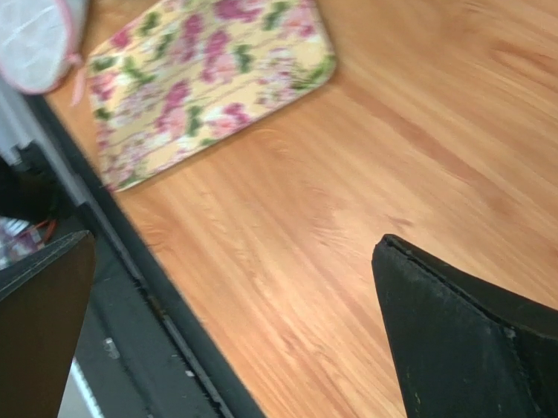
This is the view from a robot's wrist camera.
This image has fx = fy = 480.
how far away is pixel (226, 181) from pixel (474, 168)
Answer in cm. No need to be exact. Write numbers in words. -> twenty-three centimetres
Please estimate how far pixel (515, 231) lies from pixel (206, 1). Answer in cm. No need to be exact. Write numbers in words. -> forty-one centimetres
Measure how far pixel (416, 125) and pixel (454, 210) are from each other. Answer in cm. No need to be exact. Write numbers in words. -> eight centimetres
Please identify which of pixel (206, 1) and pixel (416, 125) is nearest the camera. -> pixel (416, 125)
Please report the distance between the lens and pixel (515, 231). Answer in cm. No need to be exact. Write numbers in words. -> thirty-seven centimetres
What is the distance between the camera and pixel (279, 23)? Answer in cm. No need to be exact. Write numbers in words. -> fifty centimetres
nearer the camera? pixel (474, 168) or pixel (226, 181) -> pixel (474, 168)
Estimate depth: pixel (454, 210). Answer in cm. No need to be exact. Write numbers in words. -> thirty-nine centimetres
